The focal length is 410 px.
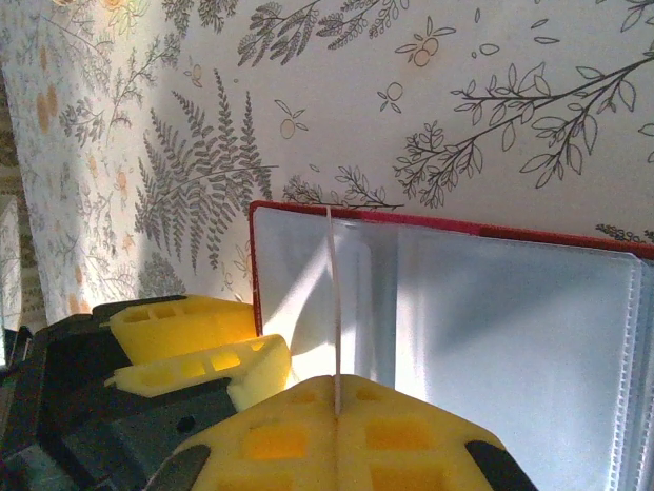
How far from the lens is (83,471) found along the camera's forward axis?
0.122 meters

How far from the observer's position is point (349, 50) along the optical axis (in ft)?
0.453

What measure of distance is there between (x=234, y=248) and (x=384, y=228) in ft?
0.322

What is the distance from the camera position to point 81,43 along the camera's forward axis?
0.997ft

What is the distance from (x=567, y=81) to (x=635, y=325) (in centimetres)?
5.8

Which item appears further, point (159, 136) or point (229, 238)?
point (159, 136)

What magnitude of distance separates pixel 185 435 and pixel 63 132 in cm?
34.4

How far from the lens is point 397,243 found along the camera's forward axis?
12.9 cm

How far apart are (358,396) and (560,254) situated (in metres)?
0.058

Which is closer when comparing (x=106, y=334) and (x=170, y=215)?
(x=106, y=334)

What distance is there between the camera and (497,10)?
0.104 m

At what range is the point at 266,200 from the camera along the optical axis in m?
0.182

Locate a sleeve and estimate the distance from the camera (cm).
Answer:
(497,327), 10.9 cm

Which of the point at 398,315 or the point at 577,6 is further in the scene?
the point at 398,315

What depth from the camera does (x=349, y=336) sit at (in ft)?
0.477

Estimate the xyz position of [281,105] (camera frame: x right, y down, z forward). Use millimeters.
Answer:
(-18, -56, 165)

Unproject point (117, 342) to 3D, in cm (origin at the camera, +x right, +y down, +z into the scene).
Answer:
(-8.5, 3.9, 16.7)

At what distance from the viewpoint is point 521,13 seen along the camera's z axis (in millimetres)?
100
